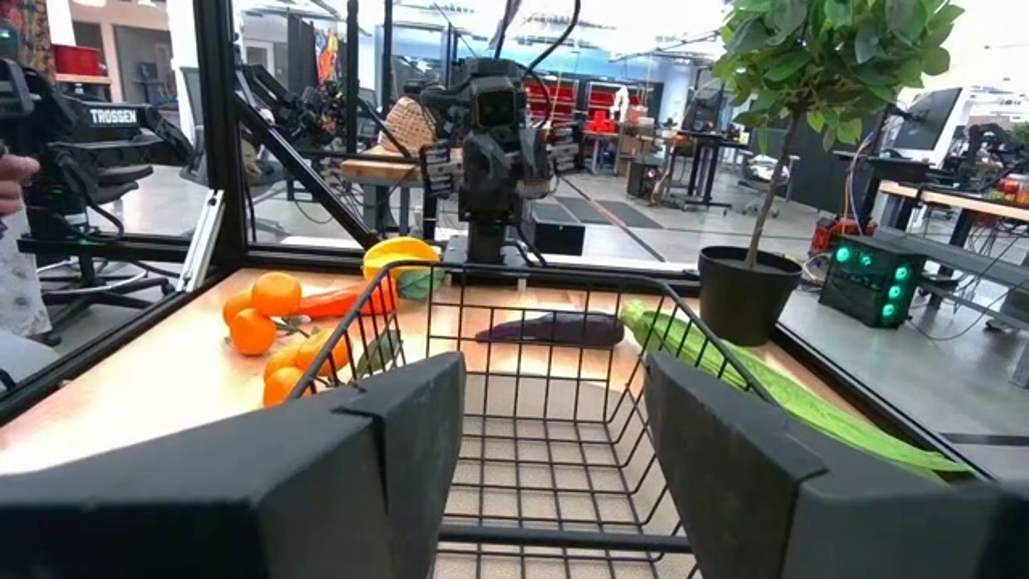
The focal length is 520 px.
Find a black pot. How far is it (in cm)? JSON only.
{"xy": [745, 295], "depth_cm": 62.1}
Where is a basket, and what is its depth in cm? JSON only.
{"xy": [558, 504], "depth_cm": 34.5}
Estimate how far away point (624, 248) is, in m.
3.216
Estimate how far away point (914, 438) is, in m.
0.462
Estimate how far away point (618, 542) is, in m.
0.163
